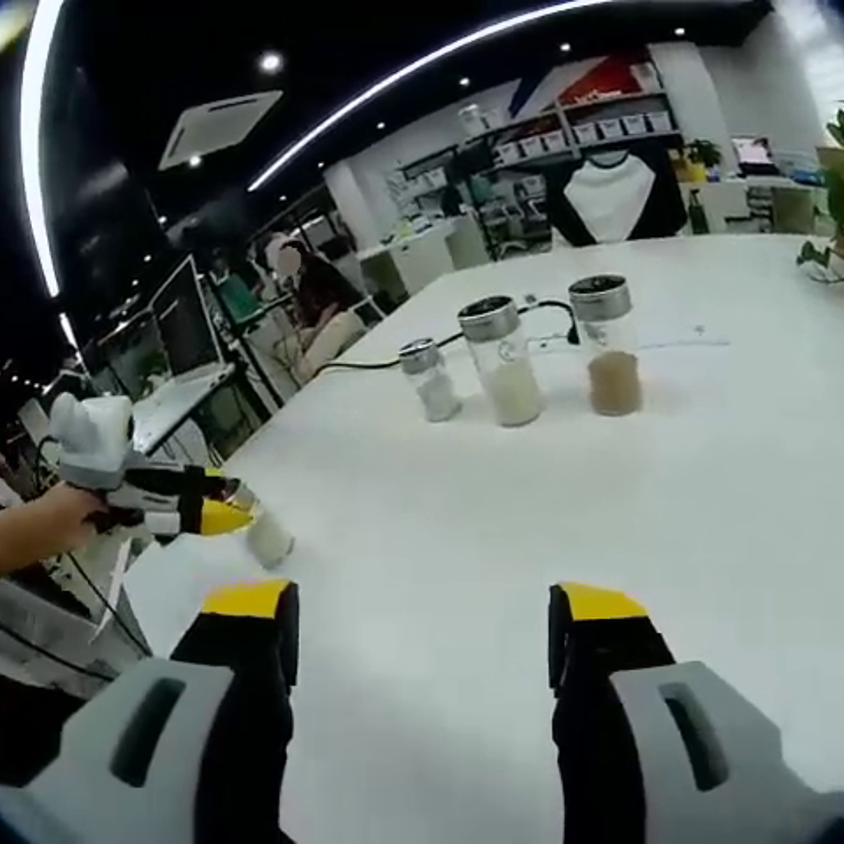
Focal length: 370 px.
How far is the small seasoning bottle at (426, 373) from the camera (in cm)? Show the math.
True size ≈ 9.6 cm
Opposite edges: (411, 342), (449, 417)
Size in pixels = √((449 - 411)² + (417 - 342)²) = 84 px
Depth = focal length × true size / size in pixels = 370 × 9.6 / 84 = 42.3 cm
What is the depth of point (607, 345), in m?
0.287
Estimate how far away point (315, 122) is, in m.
3.313
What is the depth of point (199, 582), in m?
0.345
